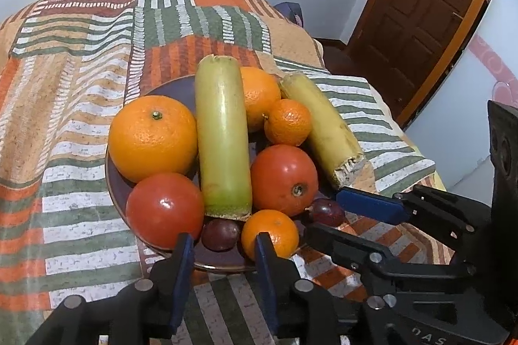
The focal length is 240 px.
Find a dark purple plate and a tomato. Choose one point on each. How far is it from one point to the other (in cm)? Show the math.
Dark purple plate: pixel (232, 261), depth ≈ 14.6 cm
Tomato: pixel (284, 177), depth ≈ 14.6 cm
Difference across the image ≈ 6.1 cm
Depth difference = 14.6 − 14.6 = 0.0 cm
Total distance = √(difference across the image² + depth difference²) = √(6.1² + 0.0²) = 6.1 cm
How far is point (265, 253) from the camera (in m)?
0.101
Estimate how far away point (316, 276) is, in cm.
15.4
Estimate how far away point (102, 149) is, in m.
0.190
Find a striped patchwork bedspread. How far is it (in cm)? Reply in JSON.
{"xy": [77, 39], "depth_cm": 25.7}
